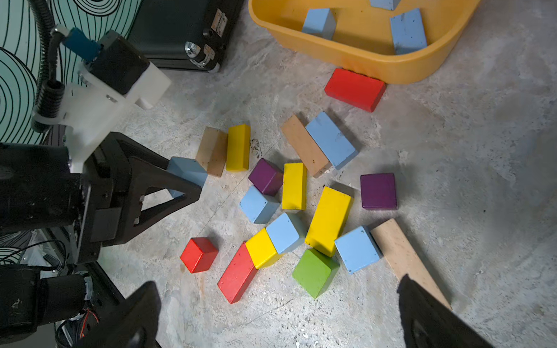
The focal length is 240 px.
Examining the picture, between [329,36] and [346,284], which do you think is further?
[329,36]

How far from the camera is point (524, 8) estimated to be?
0.220 meters

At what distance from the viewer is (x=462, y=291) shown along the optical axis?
20.9 cm

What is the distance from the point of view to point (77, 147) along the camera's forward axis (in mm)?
161

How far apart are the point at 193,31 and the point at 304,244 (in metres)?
0.315

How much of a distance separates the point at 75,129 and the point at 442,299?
0.299 meters

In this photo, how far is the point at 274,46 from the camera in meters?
0.350

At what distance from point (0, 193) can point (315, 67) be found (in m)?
0.309

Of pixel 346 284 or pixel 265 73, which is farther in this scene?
pixel 265 73

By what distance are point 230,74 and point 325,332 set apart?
0.347 meters

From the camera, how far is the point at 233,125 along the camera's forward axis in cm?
35.7

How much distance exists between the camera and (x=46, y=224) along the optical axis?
0.166 m

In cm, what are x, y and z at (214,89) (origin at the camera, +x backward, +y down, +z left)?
(-39.1, -13.2, 10.5)

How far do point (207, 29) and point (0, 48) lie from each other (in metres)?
0.459

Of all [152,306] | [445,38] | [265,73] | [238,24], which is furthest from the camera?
[238,24]

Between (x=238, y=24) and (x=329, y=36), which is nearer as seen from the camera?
(x=329, y=36)

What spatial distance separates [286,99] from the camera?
323 millimetres

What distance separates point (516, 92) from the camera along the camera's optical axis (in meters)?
0.214

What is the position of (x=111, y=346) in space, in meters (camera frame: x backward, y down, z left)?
(-0.075, 0.048, 0.050)

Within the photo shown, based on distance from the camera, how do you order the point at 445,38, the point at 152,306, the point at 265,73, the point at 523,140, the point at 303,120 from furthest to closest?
the point at 265,73 > the point at 303,120 > the point at 523,140 > the point at 445,38 > the point at 152,306

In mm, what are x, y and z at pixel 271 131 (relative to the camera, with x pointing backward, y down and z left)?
(-325, -54, 10)

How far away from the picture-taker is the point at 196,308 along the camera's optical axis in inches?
12.83

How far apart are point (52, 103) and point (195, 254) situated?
212 mm
